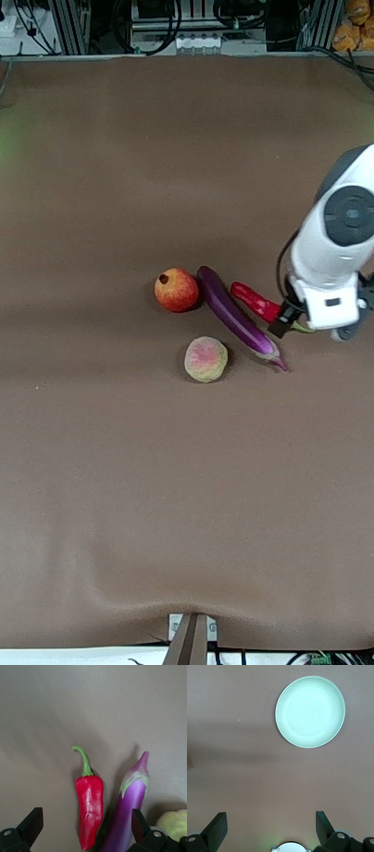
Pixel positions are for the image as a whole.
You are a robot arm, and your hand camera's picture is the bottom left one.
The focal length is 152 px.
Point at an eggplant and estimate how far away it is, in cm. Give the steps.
Location: (131, 801)
Edge pixels: (118, 799), (140, 807)
Span in pixels = sqrt((140 - 118)**2 + (807 - 799)**2) = 23 px
True span ~ 3.3 cm
Depth = focal length * true span / span in pixels = 152 * 3.3 / 23 = 21.8 cm
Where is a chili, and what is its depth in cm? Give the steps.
Location: (89, 805)
Edge pixels: (78, 798), (103, 796)
Span in pixels = sqrt((103 - 78)**2 + (798 - 796)**2) = 25 px
True span ~ 3.6 cm
Depth = focal length * true span / span in pixels = 152 * 3.6 / 25 = 21.9 cm
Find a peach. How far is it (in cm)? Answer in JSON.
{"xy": [185, 825], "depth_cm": 21.1}
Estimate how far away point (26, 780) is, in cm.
25.2
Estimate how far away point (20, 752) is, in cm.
24.1
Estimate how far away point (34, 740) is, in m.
0.236
